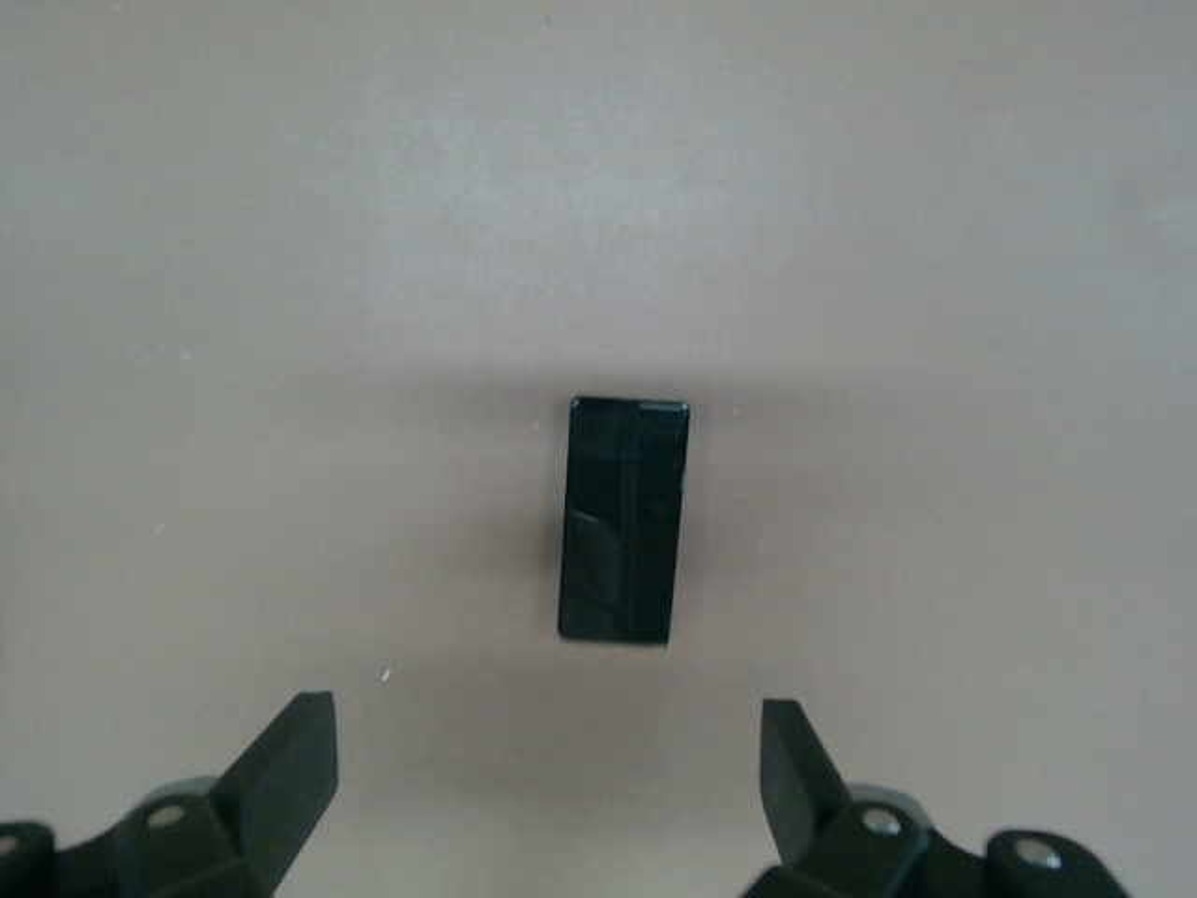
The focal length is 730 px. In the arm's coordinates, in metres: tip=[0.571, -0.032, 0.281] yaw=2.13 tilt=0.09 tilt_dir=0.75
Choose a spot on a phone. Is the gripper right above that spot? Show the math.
Phone: pixel (625, 521)
Where the gripper would land: (573, 458)
Offset right in the picture ≈ 0.032 m
Offset up in the picture ≈ -0.040 m
Picture right, in the arm's axes = (cos(yaw), sin(yaw)) = (cos(2.13), sin(2.13)) = (-0.531, 0.848)
Picture up, in the arm's axes = (-sin(yaw), cos(yaw)) = (-0.848, -0.531)
Move = offset right × picture right + offset up × picture up = 0.032 × (-0.531, 0.848) + (-0.040) × (-0.848, -0.531) = (0.017, 0.048) m
Goal = tip + move = (0.571, -0.032) + (0.017, 0.048) = (0.588, 0.016) m
Distance to move = √(0.017² + 0.048²) = 0.051 m
Lined up (within 0.02 m)? 0.051 ≥ 0.02, so no
